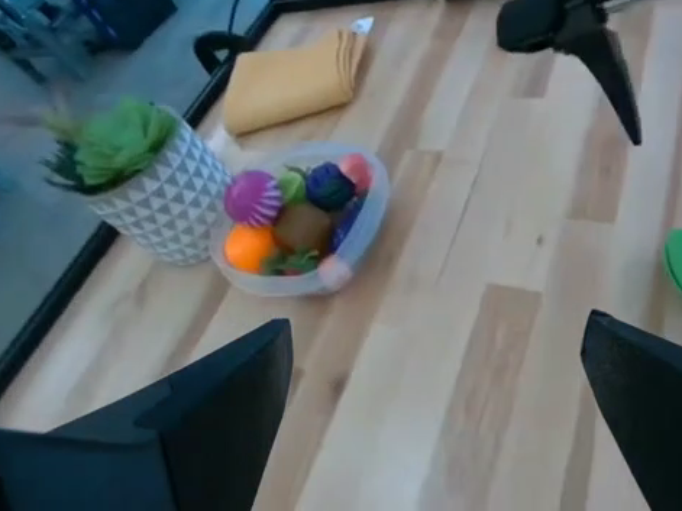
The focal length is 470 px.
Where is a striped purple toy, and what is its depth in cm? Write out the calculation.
Location: (252, 200)
Edges: (225, 199), (281, 199)
Span in pixels = 281 − 225 = 56 px
True span ≈ 5.3 cm
Distance from the camera = focal length × true span ÷ span in pixels = 470 × 5.3 ÷ 56 = 44.5 cm
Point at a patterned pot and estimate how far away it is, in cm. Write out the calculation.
Location: (162, 209)
Edges: (133, 239), (222, 165)
Span in pixels = √((222 − 133)² + (239 − 165)²) = 116 px
True span ≈ 12.0 cm
Distance from the camera = focal length × true span ÷ span in pixels = 470 × 12.0 ÷ 116 = 48.6 cm
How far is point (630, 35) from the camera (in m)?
0.506
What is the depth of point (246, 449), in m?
0.082
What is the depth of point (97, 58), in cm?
336.3
